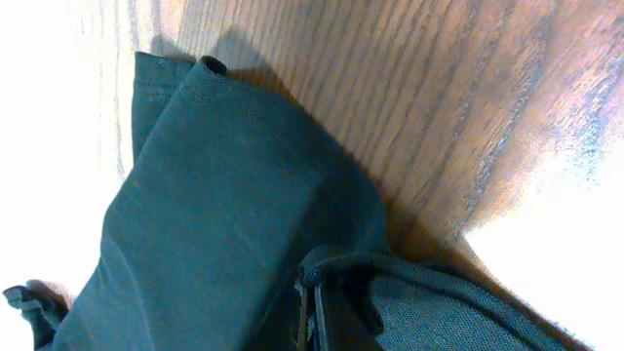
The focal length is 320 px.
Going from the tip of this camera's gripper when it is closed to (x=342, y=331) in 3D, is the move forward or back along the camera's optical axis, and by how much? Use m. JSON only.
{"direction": "back", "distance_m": 0.037}

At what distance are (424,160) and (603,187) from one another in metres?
0.048

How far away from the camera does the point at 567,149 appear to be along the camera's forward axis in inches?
3.52

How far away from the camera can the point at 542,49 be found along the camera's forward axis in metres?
0.087

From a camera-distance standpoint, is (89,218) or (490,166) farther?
(89,218)

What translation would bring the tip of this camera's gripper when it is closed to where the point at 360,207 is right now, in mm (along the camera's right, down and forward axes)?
(21, -21, 33)

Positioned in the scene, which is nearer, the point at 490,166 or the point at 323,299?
the point at 323,299

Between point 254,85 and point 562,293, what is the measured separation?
136 mm

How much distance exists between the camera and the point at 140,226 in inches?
8.03

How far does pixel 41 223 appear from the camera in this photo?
325mm

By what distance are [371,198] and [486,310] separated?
5.5 cm

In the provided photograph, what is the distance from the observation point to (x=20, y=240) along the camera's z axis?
0.373 meters

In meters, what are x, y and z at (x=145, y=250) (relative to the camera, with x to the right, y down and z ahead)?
(-0.107, 0.050, 0.207)

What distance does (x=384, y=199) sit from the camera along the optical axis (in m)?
0.122

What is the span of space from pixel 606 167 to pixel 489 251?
4.0 centimetres

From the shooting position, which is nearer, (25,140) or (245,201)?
(245,201)

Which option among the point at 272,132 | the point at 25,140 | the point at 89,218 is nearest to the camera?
the point at 272,132

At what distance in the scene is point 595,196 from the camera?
3.49 inches

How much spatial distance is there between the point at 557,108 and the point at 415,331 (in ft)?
0.294

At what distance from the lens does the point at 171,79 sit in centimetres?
16.9

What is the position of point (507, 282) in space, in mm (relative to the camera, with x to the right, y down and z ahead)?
(67, 37, 106)

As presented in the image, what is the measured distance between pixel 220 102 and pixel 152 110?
59 mm

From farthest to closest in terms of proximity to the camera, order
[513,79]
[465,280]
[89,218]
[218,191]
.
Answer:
[89,218] > [218,191] > [465,280] > [513,79]

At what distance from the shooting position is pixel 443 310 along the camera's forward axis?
11.3cm

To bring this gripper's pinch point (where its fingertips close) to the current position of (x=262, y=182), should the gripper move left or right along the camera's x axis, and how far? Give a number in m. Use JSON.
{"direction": "left", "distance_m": 0.021}

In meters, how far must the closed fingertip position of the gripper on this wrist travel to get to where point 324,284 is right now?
0.019

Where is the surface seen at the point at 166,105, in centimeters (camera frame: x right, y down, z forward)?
(-7.9, -3.8, 17.4)
